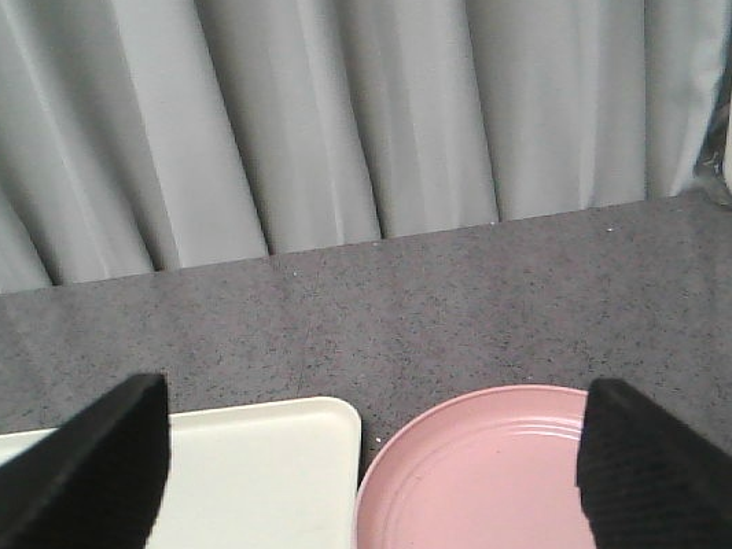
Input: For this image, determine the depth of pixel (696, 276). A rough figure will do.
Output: 58 cm
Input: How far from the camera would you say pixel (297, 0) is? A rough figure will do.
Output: 62 cm
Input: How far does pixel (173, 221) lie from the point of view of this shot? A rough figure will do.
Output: 75 cm
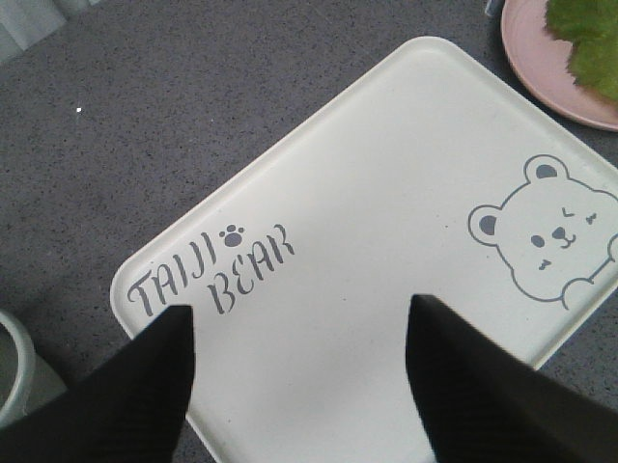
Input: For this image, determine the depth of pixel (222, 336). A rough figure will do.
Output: 37 cm
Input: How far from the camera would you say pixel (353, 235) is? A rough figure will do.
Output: 39 cm
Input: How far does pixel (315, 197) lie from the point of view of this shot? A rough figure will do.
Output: 41 cm
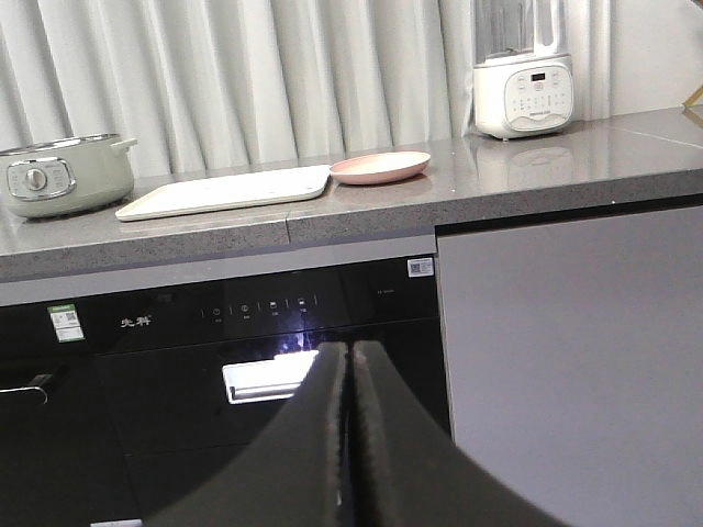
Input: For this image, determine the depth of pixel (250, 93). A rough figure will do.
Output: 140 cm
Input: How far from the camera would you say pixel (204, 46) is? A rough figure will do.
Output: 135 cm
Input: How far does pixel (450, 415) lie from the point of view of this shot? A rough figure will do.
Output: 94 cm
